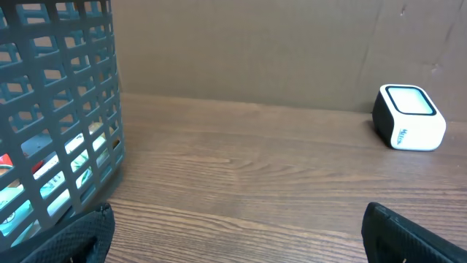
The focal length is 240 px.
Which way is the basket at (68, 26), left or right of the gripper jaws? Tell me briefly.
Looks like left.

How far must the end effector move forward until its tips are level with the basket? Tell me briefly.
15.4 centimeters or so.

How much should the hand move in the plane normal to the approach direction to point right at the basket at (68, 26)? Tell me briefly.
It's 14.4 centimeters left and 6.5 centimeters up.

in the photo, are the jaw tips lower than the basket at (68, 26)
Yes.

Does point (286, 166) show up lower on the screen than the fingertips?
No.

